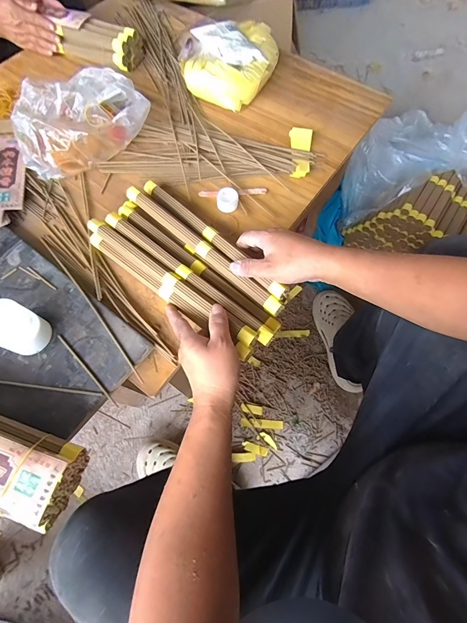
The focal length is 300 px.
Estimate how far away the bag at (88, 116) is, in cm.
55.9
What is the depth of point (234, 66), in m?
0.603
